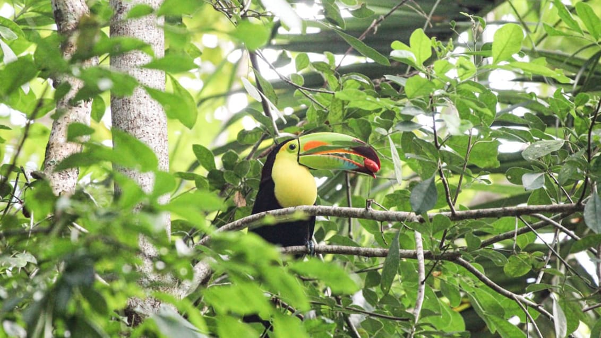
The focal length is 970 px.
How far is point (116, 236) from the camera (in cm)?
104.9
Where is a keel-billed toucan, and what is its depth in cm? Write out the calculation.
Location: (301, 183)
Endpoints: (255, 232), (347, 136)
Size in the image = √((347 − 255)² + (232 − 136)²) = 133 px
True size ≈ 25.4 cm
Distance = focal length × true size / size in the image = 970 × 25.4 / 133 = 185.2 cm
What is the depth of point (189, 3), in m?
1.041
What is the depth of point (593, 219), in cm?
130.0
